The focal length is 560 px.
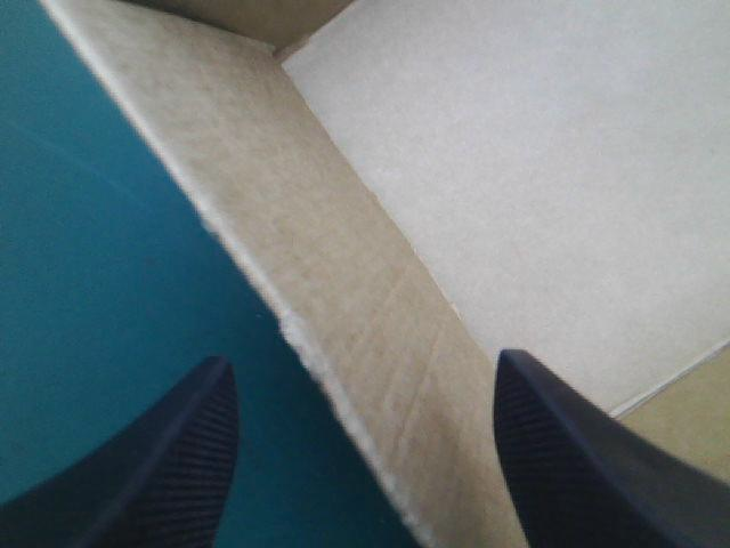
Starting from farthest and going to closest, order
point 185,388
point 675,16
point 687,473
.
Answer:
1. point 675,16
2. point 185,388
3. point 687,473

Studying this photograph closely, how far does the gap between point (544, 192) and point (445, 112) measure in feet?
0.152

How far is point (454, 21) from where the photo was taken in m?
0.202

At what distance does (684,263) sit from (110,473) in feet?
0.655

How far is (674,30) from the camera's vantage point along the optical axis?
0.197 meters

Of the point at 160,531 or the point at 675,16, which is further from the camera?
the point at 675,16

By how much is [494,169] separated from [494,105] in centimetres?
2.3

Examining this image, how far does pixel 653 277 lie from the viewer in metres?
0.206

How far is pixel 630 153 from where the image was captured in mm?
202

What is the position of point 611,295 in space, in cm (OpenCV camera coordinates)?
(9.2, 1.8, 20.8)

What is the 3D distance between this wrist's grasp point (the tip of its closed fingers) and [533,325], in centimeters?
11.1

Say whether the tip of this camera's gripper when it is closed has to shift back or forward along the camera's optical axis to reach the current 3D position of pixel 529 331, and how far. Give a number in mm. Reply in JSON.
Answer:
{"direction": "forward", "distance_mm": 91}

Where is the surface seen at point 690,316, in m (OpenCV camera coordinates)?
(0.120, 0.026, 0.207)

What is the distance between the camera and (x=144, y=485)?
0.074 meters

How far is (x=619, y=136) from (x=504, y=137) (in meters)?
0.040

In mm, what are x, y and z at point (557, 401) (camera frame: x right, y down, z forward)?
(32, 25, 93)

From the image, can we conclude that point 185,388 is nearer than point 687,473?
No

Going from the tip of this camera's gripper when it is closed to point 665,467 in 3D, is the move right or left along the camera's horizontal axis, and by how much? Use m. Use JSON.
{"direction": "right", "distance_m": 0.038}

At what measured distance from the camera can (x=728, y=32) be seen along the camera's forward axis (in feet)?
0.640

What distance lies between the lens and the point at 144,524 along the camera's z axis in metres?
0.073

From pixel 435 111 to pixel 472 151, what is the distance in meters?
0.020

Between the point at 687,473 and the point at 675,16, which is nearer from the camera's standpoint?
the point at 687,473

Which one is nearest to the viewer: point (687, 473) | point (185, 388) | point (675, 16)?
point (687, 473)

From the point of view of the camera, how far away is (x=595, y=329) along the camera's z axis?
0.688ft

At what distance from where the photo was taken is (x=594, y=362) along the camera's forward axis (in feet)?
0.691

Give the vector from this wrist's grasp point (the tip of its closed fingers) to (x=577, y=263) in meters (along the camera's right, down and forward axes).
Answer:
(0.078, -0.025, 0.088)
